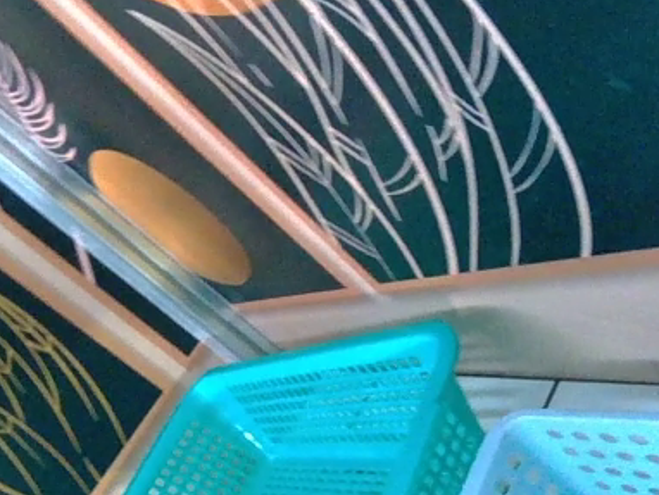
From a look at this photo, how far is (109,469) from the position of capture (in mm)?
664

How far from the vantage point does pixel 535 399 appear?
1.546 feet

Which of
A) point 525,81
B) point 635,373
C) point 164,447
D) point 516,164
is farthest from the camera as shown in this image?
point 164,447

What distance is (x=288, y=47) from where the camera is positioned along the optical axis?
0.349m

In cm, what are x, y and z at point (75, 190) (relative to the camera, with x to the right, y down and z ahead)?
(-24.8, -5.5, 65.5)

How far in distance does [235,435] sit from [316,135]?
0.362 m

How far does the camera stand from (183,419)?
63.2 centimetres

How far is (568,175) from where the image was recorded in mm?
319

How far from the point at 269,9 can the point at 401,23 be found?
7.0 centimetres

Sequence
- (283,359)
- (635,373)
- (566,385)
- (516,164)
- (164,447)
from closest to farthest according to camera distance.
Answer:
1. (516,164)
2. (635,373)
3. (566,385)
4. (283,359)
5. (164,447)

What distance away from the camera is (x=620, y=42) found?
0.837 feet

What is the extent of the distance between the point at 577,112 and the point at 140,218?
460 mm

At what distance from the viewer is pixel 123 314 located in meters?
0.692

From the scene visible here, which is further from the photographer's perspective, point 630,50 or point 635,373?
point 635,373

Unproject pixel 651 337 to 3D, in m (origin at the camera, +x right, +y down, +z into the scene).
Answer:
(0.175, 0.050, 0.379)

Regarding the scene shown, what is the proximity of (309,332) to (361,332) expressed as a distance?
0.082 metres

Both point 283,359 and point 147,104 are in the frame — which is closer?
point 147,104

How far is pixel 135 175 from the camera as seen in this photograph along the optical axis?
575 millimetres

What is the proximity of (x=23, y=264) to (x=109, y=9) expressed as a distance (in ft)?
1.091

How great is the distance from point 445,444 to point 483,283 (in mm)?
105

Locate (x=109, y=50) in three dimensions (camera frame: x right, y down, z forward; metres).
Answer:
(-0.141, -0.125, 0.440)

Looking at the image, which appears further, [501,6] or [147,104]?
[147,104]

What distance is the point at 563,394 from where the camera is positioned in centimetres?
45.7
